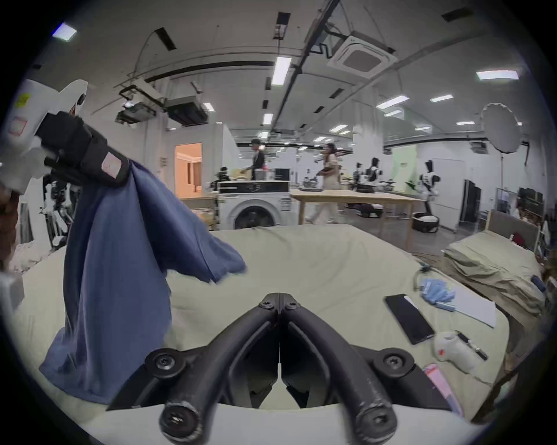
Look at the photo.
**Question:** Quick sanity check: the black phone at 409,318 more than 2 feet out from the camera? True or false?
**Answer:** False.

